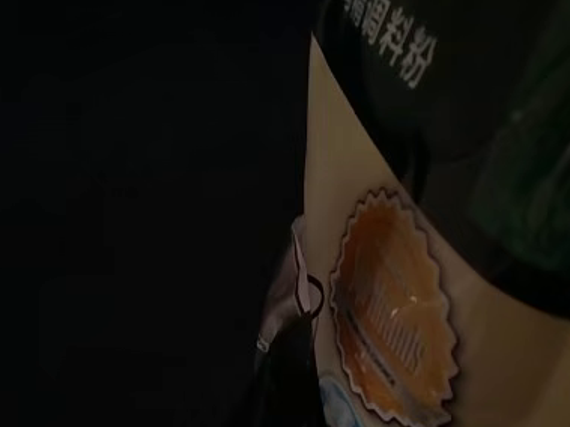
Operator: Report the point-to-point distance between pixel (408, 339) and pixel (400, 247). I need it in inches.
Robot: 0.4 inches
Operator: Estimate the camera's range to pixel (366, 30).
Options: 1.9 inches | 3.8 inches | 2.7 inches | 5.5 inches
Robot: 2.7 inches
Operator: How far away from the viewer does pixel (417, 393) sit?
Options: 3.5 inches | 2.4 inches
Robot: 2.4 inches
